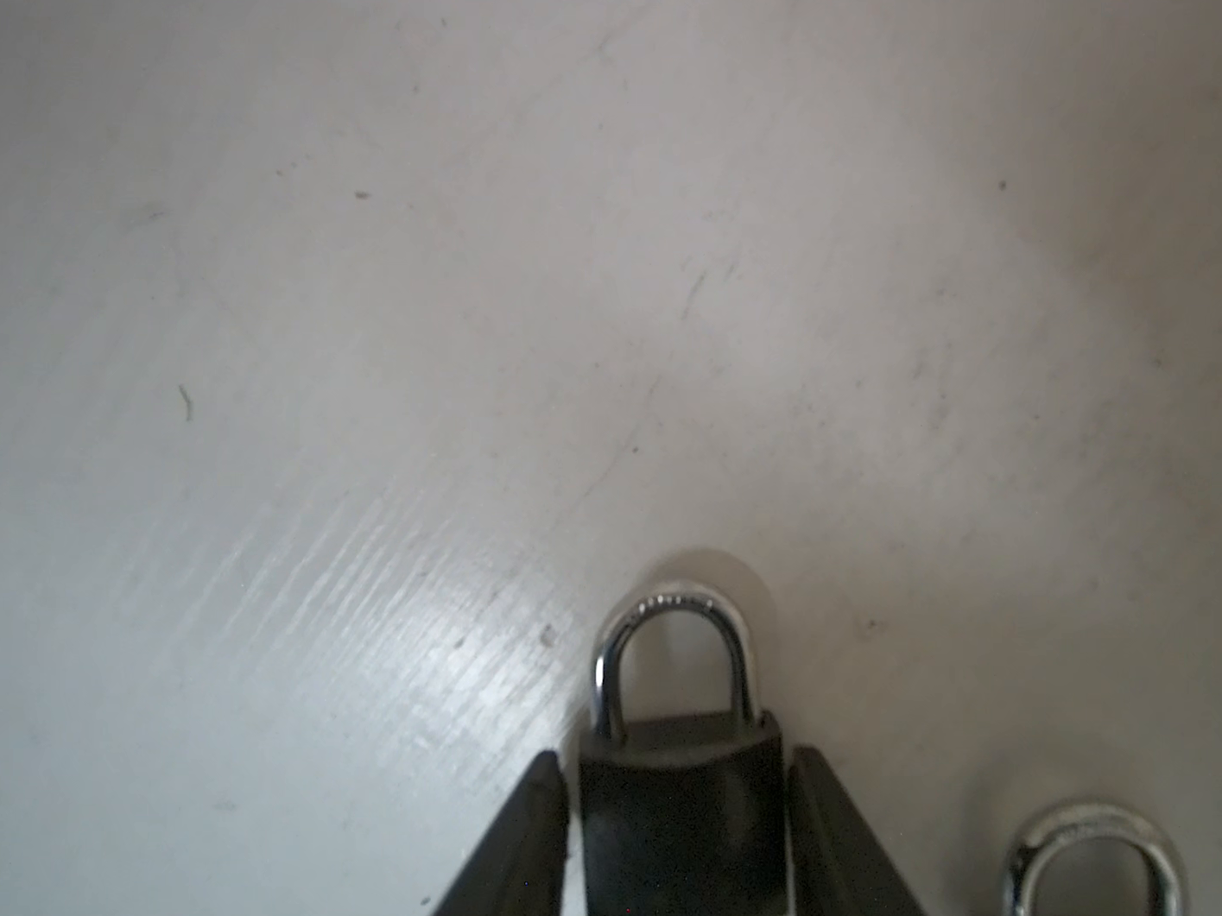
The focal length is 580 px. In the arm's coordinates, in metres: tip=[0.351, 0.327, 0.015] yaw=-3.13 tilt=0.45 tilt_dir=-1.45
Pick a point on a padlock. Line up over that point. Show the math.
Padlock: at (679, 780)
Spot straight below the gripper: (673, 782)
Gap right in the picture: about 0.001 m
Gap up in the picture: about 0.004 m
Picture right, in the arm's axes = (cos(yaw), sin(yaw)) = (cos(-3.13), sin(-3.13)) = (-1.000, -0.012)
Picture up, in the arm's axes = (-sin(yaw), cos(yaw)) = (0.012, -1.000)
Move = gap right * picture right + gap up * picture up = 0.001 * (-1.000, -0.012) + 0.004 * (0.012, -1.000) = (-0.001, -0.004) m
Target = tip + move = (0.351, 0.327) + (-0.001, -0.004) = (0.350, 0.323) m
Distance to move = sqrt((-0.001)^2 + (-0.004)^2) = 0.004 m
Lined up to begin with (within 0.02 m)? 0.004 < 0.02, so yes
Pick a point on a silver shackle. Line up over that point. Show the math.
Silver shackle: at (679, 596)
Spot straight below the gripper: (673, 782)
Gap right in the picture: about 0.000 m
Gap up in the picture: about 0.028 m
Picture right, in the arm's axes = (cos(yaw), sin(yaw)) = (cos(-3.13), sin(-3.13)) = (-1.000, -0.012)
Picture up, in the arm's axes = (-sin(yaw), cos(yaw)) = (0.012, -1.000)
Move = gap right * picture right + gap up * picture up = 0.000 * (-1.000, -0.012) + 0.028 * (0.012, -1.000) = (0.000, -0.028) m
Target = tip + move = (0.351, 0.327) + (0.000, -0.028) = (0.351, 0.299) m
Distance to move = sqrt(0.000^2 + (-0.028)^2) = 0.028 m
Lined up to begin with (within 0.02 m)? 0.028 >= 0.02, so no
